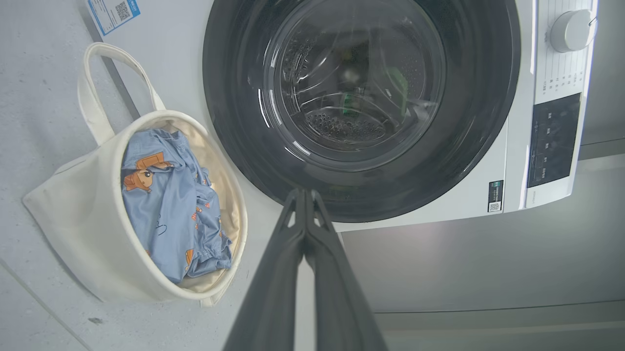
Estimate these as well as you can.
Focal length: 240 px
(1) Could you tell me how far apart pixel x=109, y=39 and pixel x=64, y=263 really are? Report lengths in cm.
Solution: 41.5
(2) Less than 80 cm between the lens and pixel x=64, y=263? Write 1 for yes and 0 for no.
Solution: 1
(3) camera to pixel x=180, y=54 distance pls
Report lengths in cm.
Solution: 43.5
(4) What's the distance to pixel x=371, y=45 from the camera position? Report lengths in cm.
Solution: 39.2
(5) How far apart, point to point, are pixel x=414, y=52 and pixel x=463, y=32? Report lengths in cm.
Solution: 7.0
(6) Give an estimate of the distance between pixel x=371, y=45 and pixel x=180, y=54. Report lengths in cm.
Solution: 34.4
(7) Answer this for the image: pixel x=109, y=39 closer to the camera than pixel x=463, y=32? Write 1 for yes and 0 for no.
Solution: 0
